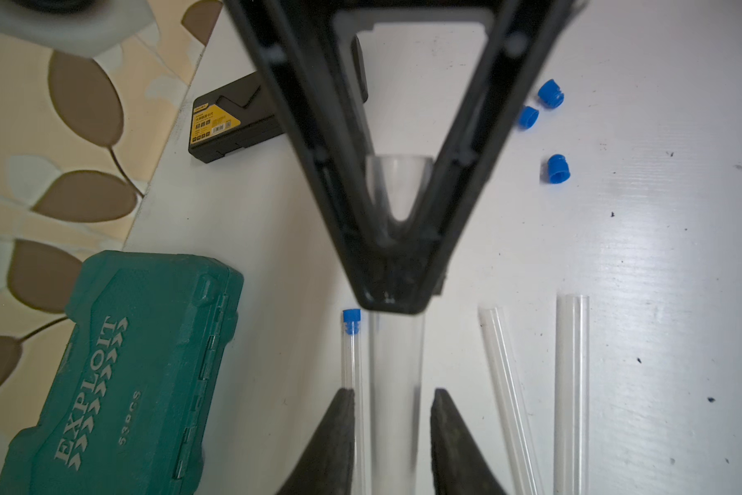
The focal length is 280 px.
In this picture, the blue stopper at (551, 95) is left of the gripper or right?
Right.
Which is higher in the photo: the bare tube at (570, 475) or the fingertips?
The fingertips.
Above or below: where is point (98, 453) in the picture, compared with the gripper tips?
Below.
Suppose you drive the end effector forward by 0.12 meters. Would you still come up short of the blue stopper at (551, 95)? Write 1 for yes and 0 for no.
1
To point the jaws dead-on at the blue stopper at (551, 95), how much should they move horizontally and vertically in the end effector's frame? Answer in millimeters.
146 millimeters to the right, then 89 millimeters up.
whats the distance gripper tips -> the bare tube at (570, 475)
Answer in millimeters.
176 millimeters.
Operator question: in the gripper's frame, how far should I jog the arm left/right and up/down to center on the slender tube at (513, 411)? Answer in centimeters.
8.8 centimeters to the right, then 10.5 centimeters down.
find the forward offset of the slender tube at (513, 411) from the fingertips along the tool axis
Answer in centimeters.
6.8 centimeters.
